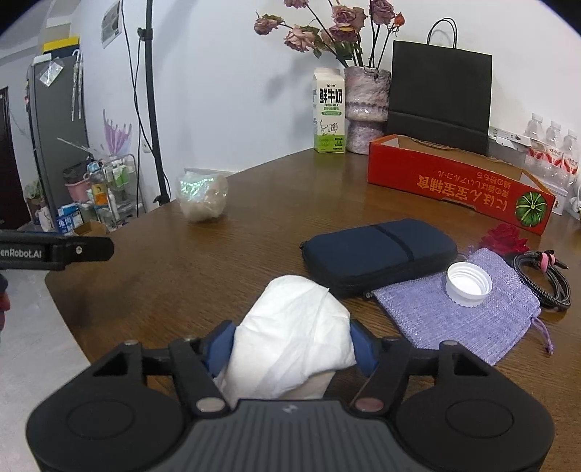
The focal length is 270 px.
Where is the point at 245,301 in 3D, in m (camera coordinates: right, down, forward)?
(-0.034, 0.030, 0.197)

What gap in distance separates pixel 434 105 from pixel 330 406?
26.60 inches

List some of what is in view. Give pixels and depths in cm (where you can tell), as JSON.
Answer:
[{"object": "wooden table", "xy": [218, 276], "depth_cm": 22.4}, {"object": "plastic bag", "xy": [202, 198], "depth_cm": 28.1}, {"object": "navy pouch", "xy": [378, 251], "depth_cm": 20.2}, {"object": "coiled cable", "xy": [545, 280]}, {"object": "lilac cloth bag", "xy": [458, 320], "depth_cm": 16.6}, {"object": "crumpled white tissue", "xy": [294, 334], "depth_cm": 11.5}]

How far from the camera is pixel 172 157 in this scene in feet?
4.118

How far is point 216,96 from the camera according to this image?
3.045 feet

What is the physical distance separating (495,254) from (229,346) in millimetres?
241

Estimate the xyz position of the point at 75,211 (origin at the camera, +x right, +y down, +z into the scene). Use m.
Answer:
(-1.822, -0.426, 1.710)

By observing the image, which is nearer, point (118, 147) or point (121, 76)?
point (121, 76)

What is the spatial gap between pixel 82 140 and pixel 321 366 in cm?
277.5

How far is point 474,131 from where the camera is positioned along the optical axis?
46.3cm

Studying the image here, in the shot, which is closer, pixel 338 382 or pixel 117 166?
pixel 338 382

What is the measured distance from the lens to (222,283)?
0.216 m

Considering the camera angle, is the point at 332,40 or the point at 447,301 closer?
the point at 447,301

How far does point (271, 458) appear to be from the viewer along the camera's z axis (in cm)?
4.0

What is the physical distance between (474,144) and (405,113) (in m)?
0.184

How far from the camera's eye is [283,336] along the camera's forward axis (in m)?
0.114

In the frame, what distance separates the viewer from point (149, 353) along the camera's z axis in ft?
0.270

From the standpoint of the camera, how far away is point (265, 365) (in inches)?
4.08
